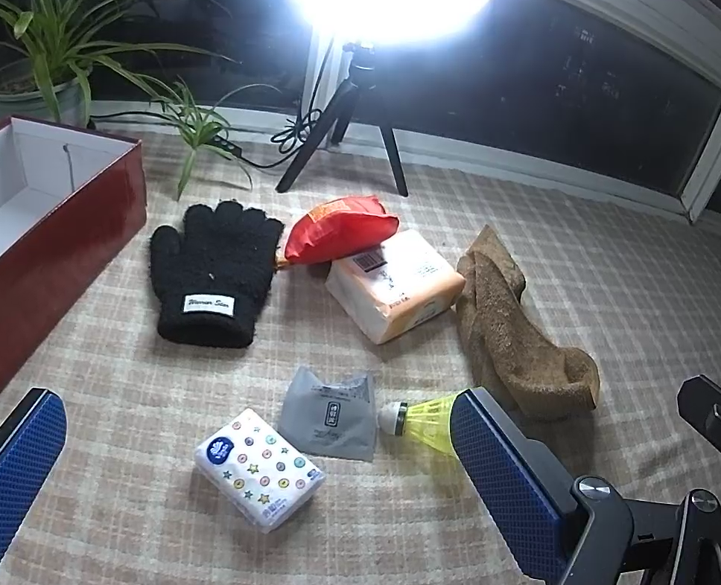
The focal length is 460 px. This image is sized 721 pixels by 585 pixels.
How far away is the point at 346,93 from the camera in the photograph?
0.493m

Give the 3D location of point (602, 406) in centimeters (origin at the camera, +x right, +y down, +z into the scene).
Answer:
(26.1, 12.1, 42.9)

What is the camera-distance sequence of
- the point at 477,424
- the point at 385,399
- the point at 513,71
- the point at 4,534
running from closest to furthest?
1. the point at 4,534
2. the point at 477,424
3. the point at 385,399
4. the point at 513,71

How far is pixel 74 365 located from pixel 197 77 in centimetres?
46.2

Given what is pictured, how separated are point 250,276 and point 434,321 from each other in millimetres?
180

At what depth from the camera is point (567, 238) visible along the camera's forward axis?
64.1 centimetres

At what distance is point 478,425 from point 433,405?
246 mm

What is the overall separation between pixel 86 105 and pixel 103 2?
0.527ft

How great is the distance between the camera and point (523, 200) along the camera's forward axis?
68.8 centimetres

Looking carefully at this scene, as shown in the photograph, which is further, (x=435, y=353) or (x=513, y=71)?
(x=513, y=71)

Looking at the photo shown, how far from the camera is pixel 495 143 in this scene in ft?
2.407

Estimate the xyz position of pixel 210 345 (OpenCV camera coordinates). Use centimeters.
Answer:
(-12.0, 4.4, 35.8)

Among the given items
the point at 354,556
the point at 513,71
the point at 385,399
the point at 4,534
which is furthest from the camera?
the point at 513,71

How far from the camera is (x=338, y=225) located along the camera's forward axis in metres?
0.391

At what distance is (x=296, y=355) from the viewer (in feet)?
1.237

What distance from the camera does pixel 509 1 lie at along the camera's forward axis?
1.794ft

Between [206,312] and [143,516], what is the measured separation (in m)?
0.165

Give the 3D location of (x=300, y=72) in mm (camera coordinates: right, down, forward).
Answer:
(-76, -315, 606)

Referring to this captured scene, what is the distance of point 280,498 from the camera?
26.1cm

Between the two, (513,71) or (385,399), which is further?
(513,71)

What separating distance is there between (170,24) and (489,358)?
0.570m

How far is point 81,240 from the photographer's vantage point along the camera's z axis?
330 mm
